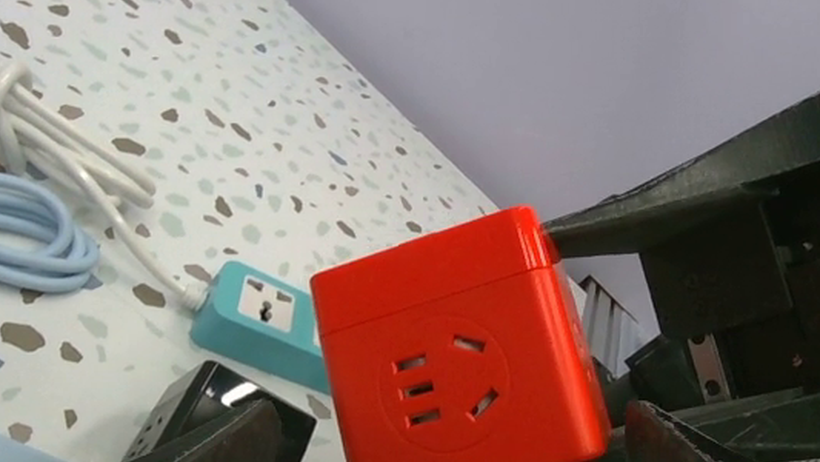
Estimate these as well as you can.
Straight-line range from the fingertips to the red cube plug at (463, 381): 1.8 centimetres.
